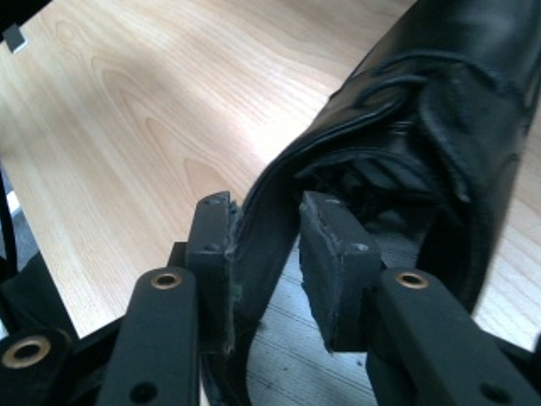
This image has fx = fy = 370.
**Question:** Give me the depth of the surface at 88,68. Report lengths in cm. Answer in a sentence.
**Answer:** The camera is 33.7cm from the surface at 88,68.

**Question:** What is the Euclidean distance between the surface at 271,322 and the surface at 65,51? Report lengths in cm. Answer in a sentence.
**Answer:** It comes to 34.5cm.

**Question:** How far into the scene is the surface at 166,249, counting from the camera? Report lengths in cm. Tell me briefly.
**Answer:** About 23.6cm from the camera.

